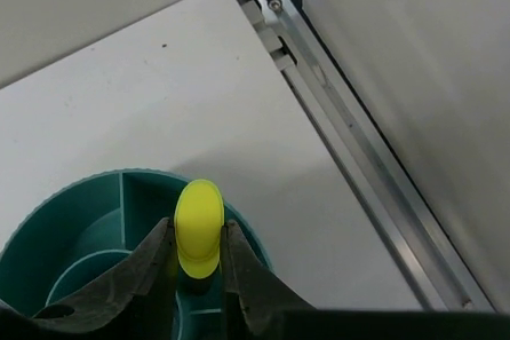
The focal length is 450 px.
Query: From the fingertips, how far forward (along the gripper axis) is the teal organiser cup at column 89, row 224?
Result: 8.0 centimetres
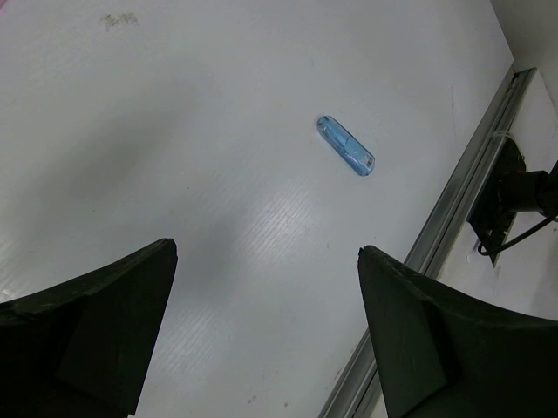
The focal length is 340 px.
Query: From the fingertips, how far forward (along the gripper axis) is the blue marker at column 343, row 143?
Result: 20.9 centimetres
